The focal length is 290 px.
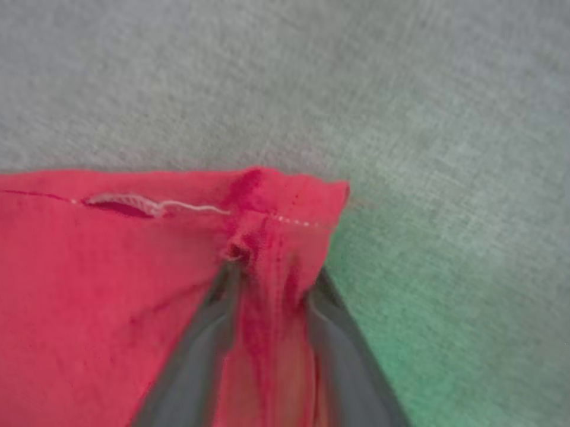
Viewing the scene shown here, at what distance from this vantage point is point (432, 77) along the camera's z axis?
9.7 cm

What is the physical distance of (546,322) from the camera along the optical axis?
0.337 feet

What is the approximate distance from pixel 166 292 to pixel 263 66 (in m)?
0.080

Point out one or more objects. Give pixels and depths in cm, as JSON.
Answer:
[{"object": "red garment", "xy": [32, 285], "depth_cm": 9.3}]

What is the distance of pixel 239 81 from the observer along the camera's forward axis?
0.316 feet

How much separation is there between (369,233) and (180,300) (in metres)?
0.065

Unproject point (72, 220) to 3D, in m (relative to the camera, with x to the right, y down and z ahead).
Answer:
(-0.070, 0.002, 0.090)

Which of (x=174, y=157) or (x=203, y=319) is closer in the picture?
(x=203, y=319)

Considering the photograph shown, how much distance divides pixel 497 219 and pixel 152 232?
4.40 inches

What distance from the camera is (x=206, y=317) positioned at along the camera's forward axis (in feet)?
0.221

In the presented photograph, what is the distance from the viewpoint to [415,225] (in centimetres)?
9.9

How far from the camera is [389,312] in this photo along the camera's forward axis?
0.102 metres

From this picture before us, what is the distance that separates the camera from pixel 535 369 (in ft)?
0.338

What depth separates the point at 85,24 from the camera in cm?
9.6

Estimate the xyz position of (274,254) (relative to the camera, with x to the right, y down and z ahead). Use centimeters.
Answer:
(-0.3, 1.2, 8.4)

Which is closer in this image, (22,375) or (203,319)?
(203,319)

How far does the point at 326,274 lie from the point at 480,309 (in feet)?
0.192
